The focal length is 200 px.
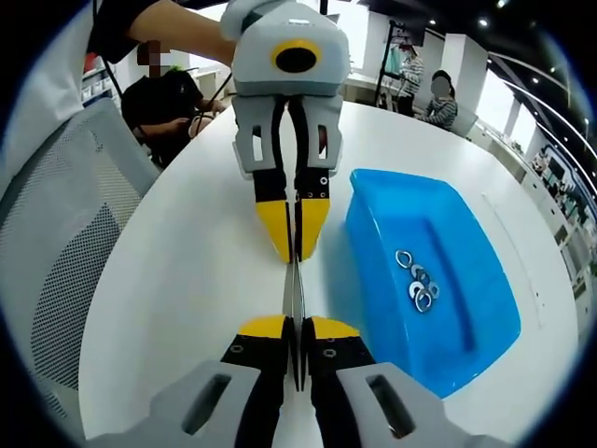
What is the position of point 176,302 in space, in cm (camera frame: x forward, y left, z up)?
(11.9, 9.2, -5.6)

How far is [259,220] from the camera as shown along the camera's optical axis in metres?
0.179

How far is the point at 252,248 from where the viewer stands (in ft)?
0.518

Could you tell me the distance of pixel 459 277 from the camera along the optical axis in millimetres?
138

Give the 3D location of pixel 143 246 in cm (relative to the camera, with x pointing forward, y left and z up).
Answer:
(14.6, 15.2, -1.9)

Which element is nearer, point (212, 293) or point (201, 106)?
point (212, 293)

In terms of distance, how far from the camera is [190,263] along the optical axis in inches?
5.62

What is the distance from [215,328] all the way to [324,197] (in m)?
0.118

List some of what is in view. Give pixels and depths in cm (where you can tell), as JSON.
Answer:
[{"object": "container", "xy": [467, 300]}, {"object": "tweezers", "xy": [293, 280], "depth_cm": 14.0}]

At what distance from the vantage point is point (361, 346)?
0.072 metres

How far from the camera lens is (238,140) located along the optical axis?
0.123 m

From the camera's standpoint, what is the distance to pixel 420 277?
5.56 inches

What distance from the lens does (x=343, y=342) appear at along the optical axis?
0.254ft

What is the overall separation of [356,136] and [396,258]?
0.873 ft

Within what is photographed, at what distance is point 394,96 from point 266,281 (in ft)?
7.737

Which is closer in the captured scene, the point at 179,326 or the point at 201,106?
the point at 179,326

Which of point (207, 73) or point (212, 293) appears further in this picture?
point (207, 73)
